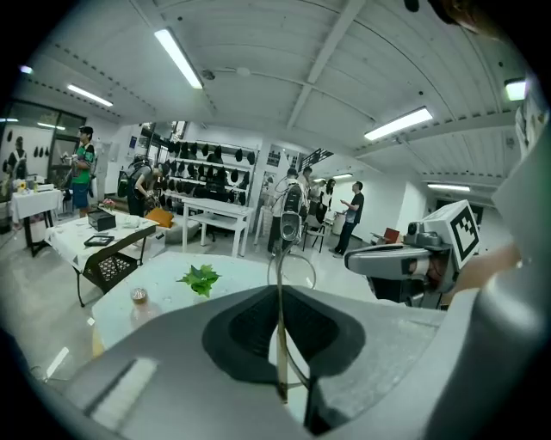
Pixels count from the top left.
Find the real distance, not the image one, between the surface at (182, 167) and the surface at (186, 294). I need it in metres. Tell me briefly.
The real-world distance between the surface at (182, 167) and the surface at (186, 294) is approximately 2.865 m.
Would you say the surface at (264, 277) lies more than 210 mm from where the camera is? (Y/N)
Y.
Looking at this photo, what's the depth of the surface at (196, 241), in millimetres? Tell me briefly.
The surface at (196, 241) is at a depth of 1974 mm.
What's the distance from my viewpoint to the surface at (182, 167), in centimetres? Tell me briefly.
The surface at (182, 167) sits 219.8 cm from the camera.
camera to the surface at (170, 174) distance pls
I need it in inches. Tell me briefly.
Along the camera's viewing axis, the surface at (170, 174) is 86.6 in out.
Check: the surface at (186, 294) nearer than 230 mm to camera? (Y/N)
N.
